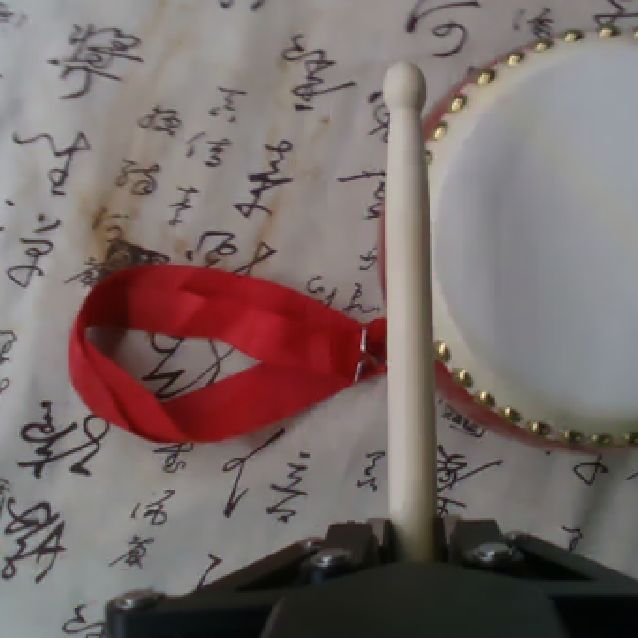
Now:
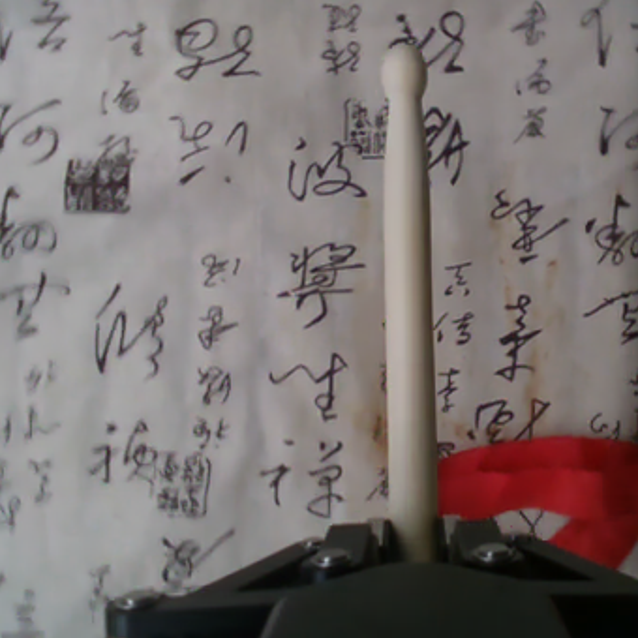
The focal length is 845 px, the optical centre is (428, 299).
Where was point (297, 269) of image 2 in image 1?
[75, 41]
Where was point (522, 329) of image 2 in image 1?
[274, 172]
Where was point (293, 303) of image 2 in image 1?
[59, 72]
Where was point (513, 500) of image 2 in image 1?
[204, 326]
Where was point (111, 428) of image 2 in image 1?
out of view
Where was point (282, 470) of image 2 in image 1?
out of view
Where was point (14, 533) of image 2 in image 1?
out of view
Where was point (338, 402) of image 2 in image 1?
[70, 181]
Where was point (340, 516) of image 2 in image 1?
[36, 289]
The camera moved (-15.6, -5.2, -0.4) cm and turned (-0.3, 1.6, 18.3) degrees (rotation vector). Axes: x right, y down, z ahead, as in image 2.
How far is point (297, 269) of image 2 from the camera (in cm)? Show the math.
Same point in image 1: (75, 41)
Lens distortion: small
With the camera's turn undone = (75, 41) rotated by (0.3, -1.6, -18.3) degrees = (-18, 162)
Shift in x = -18 - 297 = -315 px
Pixels from centre = -18 - 428 = -446 px
Depth = (focal length · move right - pixels from centre · move ahead) / shift = (845 · (-15.6) - (-446) · (-0.4)) / (-315) = (-13182 - 178.4) / (-315) = -13360.4 / (-315) = 42.4 cm
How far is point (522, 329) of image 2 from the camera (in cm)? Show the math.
Same point in image 1: (274, 172)
Lens distortion: small
With the camera's turn undone = (274, 172) rotated by (0.3, -1.6, -18.3) degrees = (217, 226)
Shift in x = 217 - 522 = -305 px
Pixels from centre = 217 - 428 = -211 px
Depth = (focal length · move right - pixels from centre · move ahead) / shift = (845 · (-15.6) - (-211) · (-0.4)) / (-305) = (-13182 - 84.4) / (-305) = -13266.4 / (-305) = 43.5 cm
